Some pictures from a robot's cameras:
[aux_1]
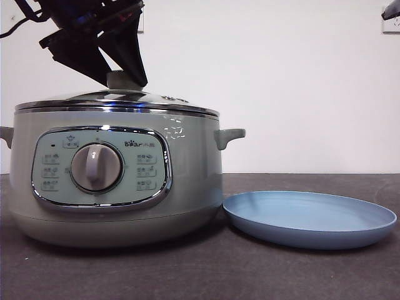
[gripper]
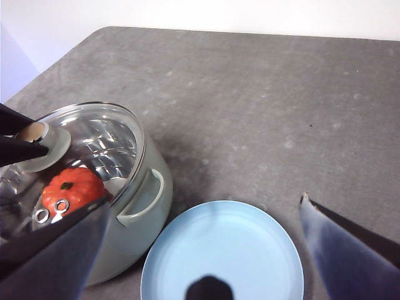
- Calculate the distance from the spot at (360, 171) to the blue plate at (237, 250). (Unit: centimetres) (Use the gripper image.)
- About 21.4 cm.
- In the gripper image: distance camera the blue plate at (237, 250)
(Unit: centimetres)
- That's 37.9 cm.
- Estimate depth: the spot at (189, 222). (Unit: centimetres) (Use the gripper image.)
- The camera is 41.0 cm from the spot at (189, 222).
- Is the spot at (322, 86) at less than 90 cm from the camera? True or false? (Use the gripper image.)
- True.
